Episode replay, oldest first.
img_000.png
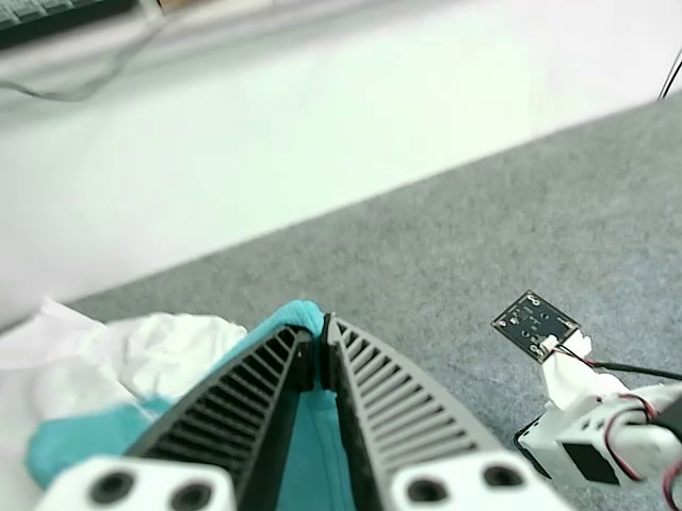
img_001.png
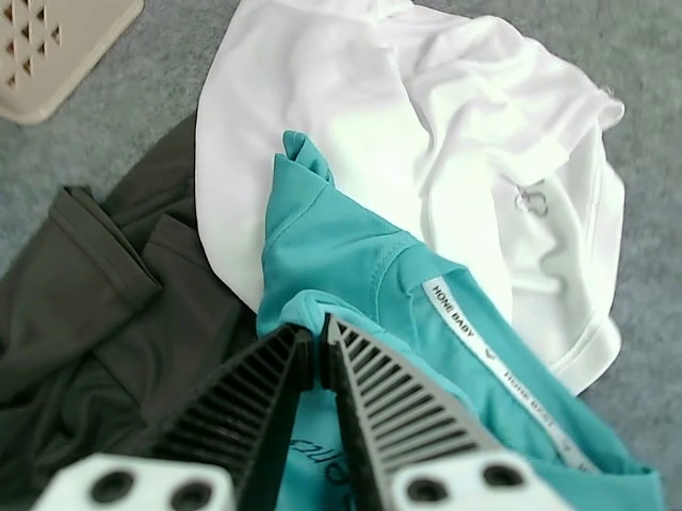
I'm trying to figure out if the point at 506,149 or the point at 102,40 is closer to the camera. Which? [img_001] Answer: The point at 506,149
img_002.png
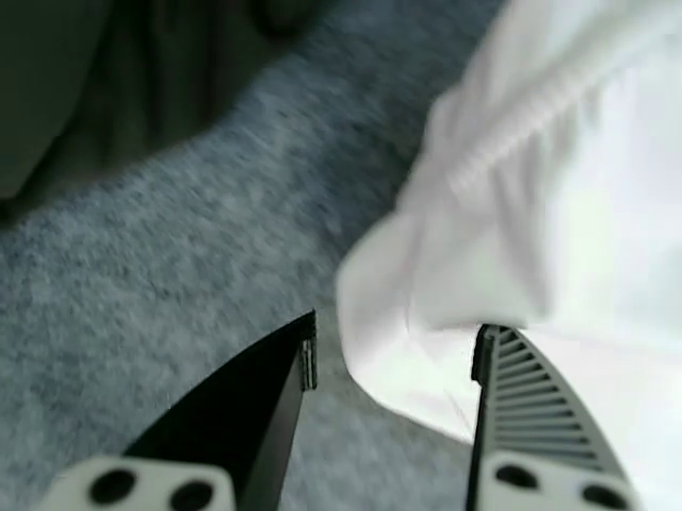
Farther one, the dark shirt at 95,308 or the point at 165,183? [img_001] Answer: The point at 165,183
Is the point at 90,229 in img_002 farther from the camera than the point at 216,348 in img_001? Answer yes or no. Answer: No
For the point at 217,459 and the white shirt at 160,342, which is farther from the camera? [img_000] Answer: The white shirt at 160,342
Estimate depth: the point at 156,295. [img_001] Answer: Roughly 9.7 inches
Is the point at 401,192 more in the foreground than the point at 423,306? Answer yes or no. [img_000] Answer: No
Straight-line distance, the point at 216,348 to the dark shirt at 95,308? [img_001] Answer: Roughly 2.5 inches
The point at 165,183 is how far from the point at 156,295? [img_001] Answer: Roughly 2.7 inches
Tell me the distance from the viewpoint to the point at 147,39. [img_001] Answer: Roughly 12.6 inches
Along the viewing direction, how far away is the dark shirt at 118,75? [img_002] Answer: Roughly 5.4 inches
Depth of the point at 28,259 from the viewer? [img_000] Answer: Roughly 20.0 inches
